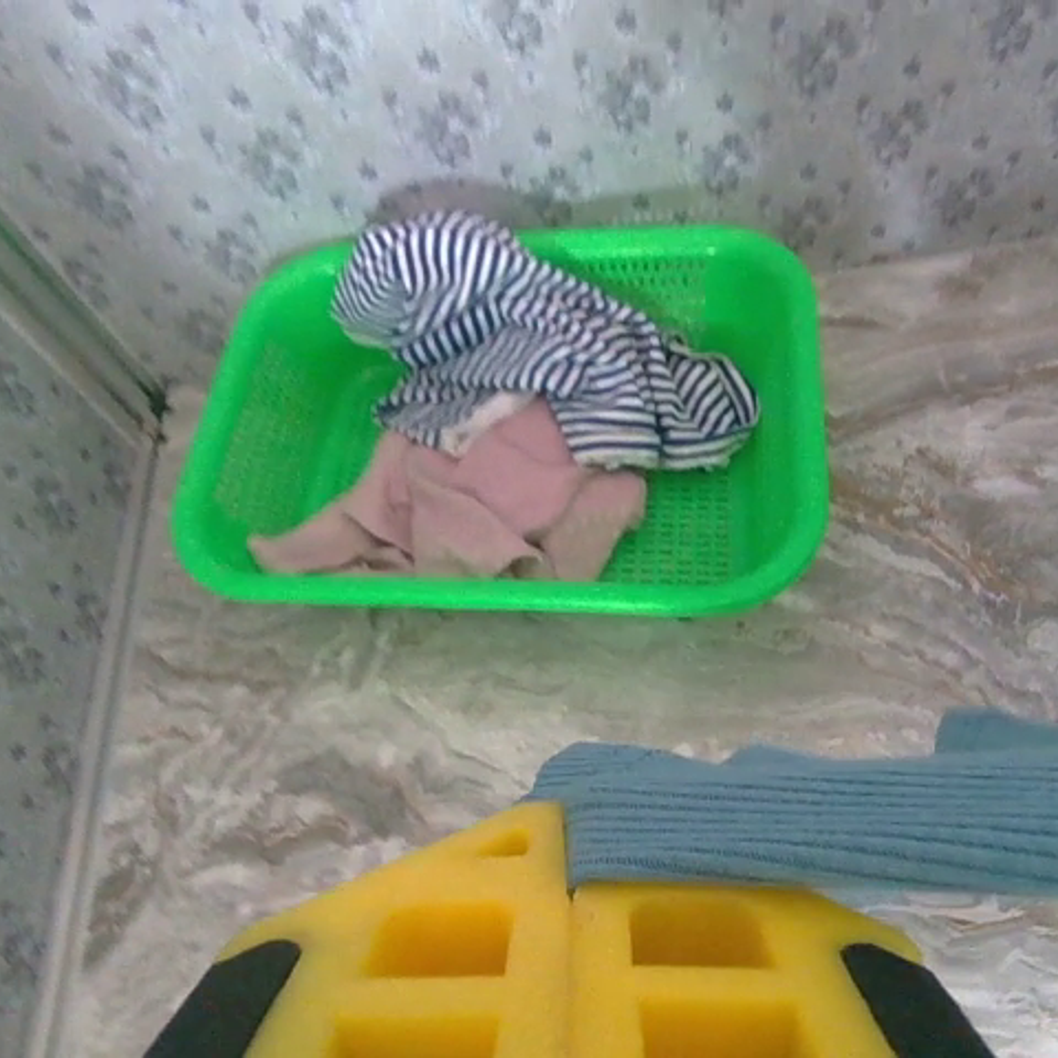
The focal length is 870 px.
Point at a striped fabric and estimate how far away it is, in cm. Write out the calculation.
Pixel: (446, 292)
Opposite edges: (347, 268), (681, 469)
Size in pixels = √((681 - 347)² + (469 - 268)²) = 390 px
True size ≈ 25.2 cm
Depth = focal length × true size / size in pixels = 870 × 25.2 / 390 = 56.2 cm
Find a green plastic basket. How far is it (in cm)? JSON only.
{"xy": [285, 439], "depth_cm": 59.1}
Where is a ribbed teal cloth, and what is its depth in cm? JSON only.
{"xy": [1019, 810], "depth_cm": 6.7}
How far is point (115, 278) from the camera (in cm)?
61.9
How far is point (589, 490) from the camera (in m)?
0.53
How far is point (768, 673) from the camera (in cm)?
50.8
